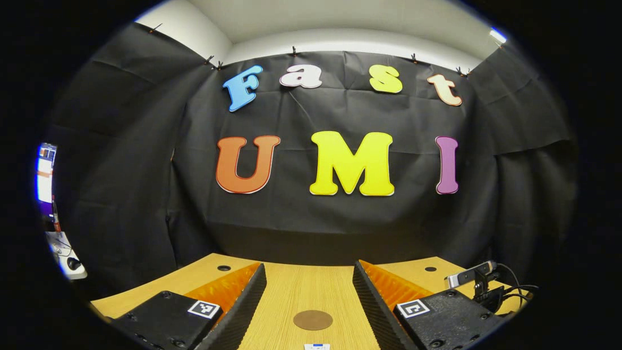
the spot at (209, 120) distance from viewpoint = 0.745 m
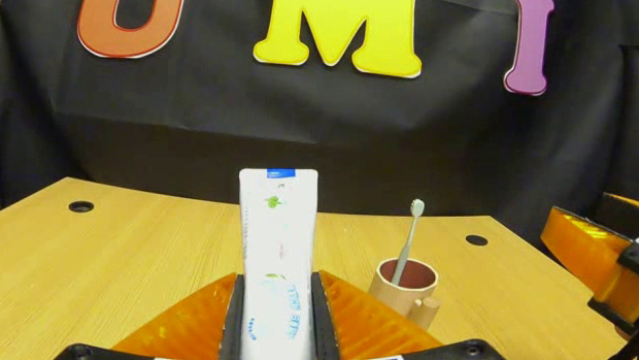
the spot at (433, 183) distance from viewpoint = 0.721 m
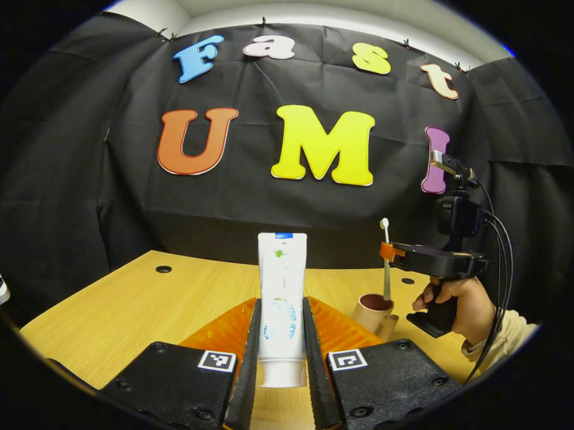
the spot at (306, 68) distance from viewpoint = 0.586 m
